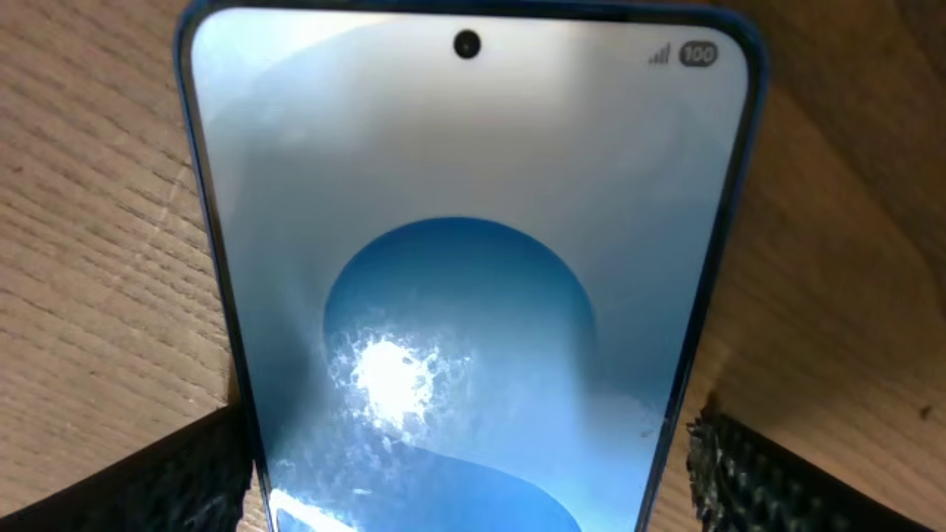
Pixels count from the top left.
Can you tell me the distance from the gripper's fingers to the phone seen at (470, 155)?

Around 0.056 metres.

